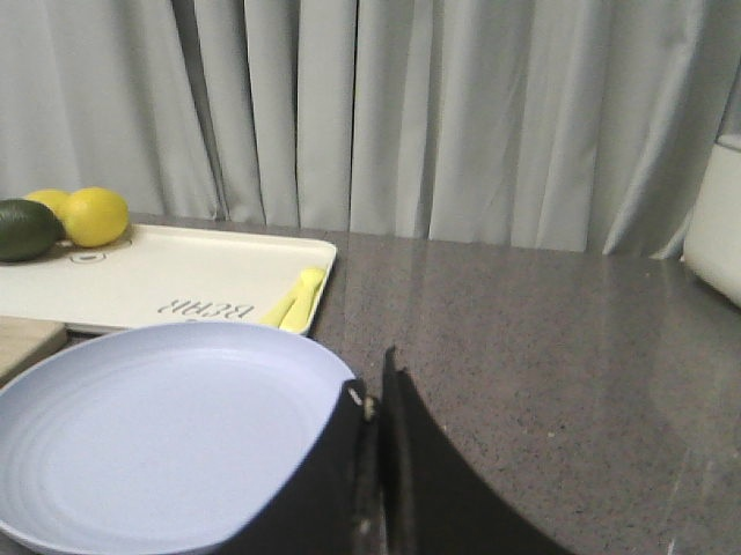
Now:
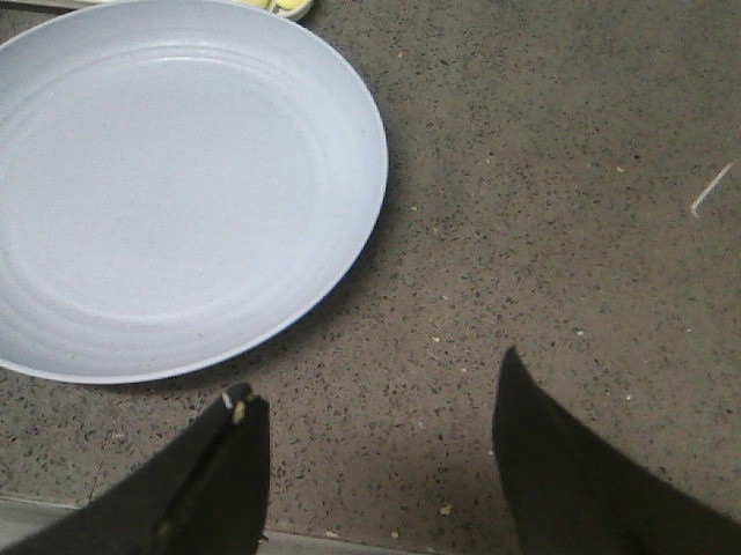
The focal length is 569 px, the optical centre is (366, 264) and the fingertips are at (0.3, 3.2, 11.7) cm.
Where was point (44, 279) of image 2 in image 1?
[70, 505]
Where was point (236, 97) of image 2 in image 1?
[246, 385]
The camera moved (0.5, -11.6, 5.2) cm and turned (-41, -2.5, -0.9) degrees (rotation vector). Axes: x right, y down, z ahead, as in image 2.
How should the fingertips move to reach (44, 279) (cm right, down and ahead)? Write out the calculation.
Match in image 1: (70, 505)
Lens distortion: small
With the camera's turn undone = (70, 505) rotated by (41, 2.5, 0.9) degrees = (109, 74)
Shift in y = 74 - 279 = -205 px
Pixels from centre = 74 - 264 = -190 px
Depth = (focal length · move down - pixels from centre · move ahead) / shift = (569 · (-11.6) - (-190) · 5.2) / (-205) = (-6600.4 - (-988)) / (-205) = -5612.4 / (-205) = 27.4 cm
Right of the camera = (x - centre x) · depth / focal length = (44 - 366) · 27.4 / 569 = -15.5 cm
Down from the camera = (y - centre y) · depth / focal length = (279 - 264) · 27.4 / 569 = 0.7 cm
From the fingertips = (right, down, depth) - fingertips = (-15.5, 0.7, 27.4) - (0.3, 3.2, 11.7) = (-15.8, -2.5, 15.7) cm
Between the fingers? no
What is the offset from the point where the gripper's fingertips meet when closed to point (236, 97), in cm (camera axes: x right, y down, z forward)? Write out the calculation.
Match in image 1: (246, 385)
Lens distortion: small
With the camera's turn undone = (246, 385) rotated by (41, 2.5, 0.9) degrees = (262, -53)
Shift in y = -53 - 97 = -150 px
Pixels from centre = -53 - 264 = -317 px
Depth = (focal length · move down - pixels from centre · move ahead) / shift = (569 · (-11.6) - (-317) · 5.2) / (-150) = (-6600.4 - (-1648.4)) / (-150) = -4952 / (-150) = 33.0 cm
Right of the camera = (x - centre x) · depth / focal length = (236 - 366) · 33.0 / 569 = -7.5 cm
Down from the camera = (y - centre y) · depth / focal length = (97 - 264) · 33.0 / 569 = -9.7 cm
From the fingertips = (right, down, depth) - fingertips = (-7.5, -9.7, 33.0) - (0.3, 3.2, 11.7) = (-7.8, -12.9, 21.3) cm
Between the fingers? no
